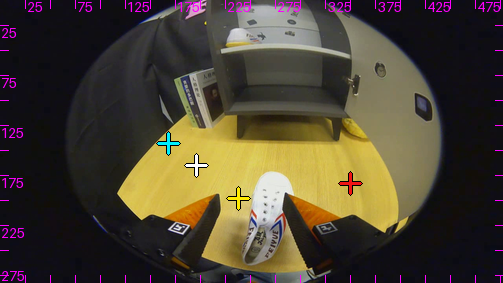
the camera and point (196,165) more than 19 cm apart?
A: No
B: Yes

B

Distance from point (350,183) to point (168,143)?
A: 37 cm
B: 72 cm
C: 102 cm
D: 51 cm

D

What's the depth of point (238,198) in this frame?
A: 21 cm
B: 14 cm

A

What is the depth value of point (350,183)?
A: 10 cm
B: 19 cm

B

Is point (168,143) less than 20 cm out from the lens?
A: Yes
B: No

B

